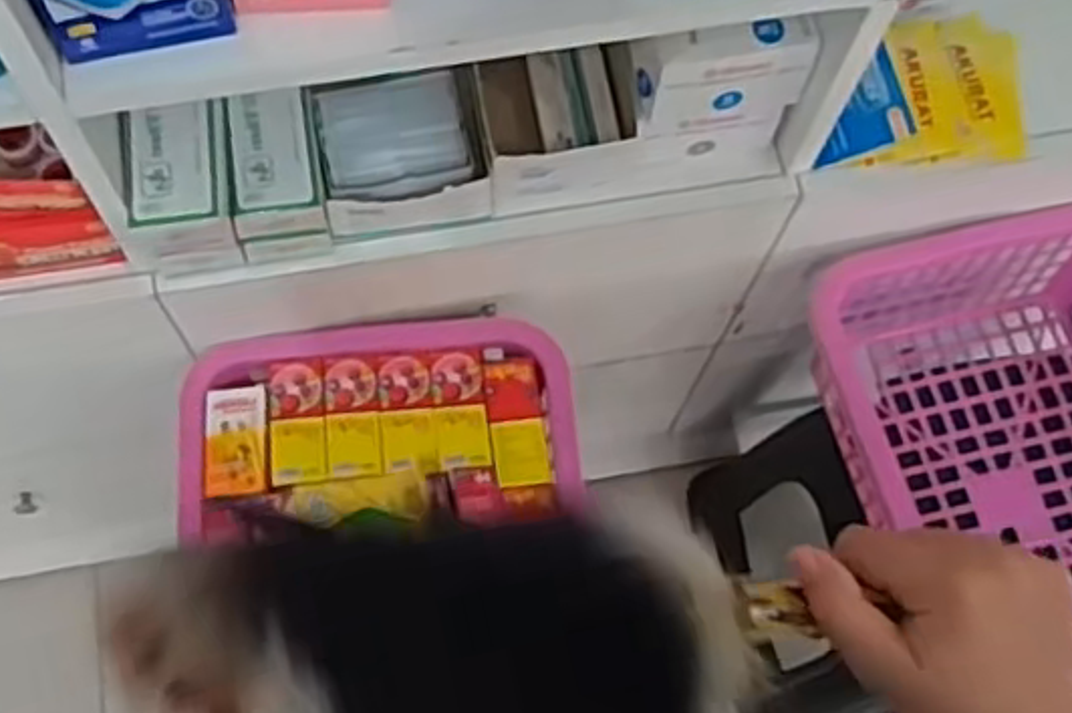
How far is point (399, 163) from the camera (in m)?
0.785
